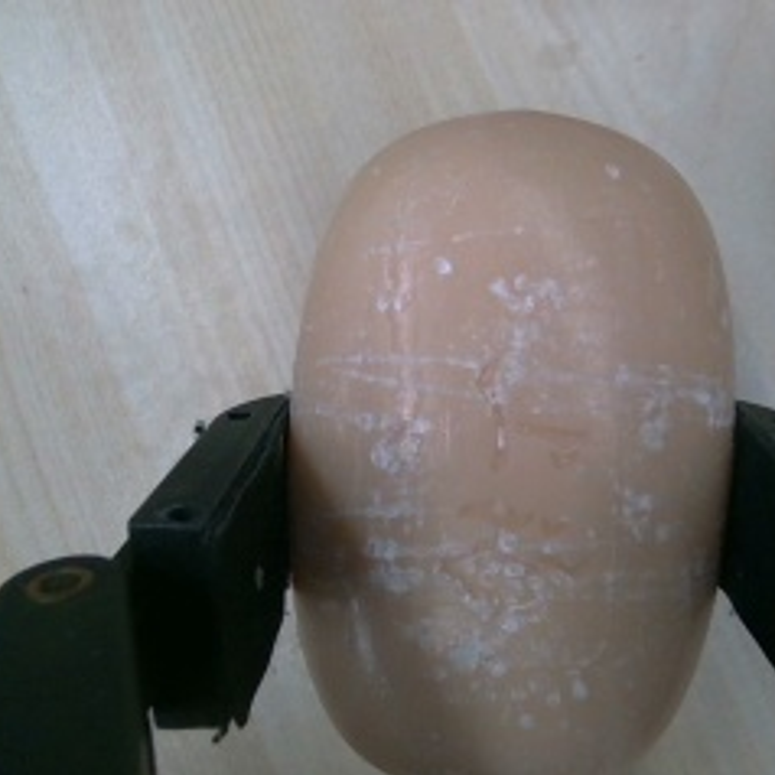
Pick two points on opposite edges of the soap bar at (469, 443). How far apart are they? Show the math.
Real span ~ 5.2 cm
Edges: (291, 439), (728, 451)
Apparent span = sqrt((728 - 291)**2 + (451 - 439)**2) = 437 px
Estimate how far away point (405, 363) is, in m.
0.077
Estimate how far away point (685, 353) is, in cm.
8.0
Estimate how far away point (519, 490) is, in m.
0.076
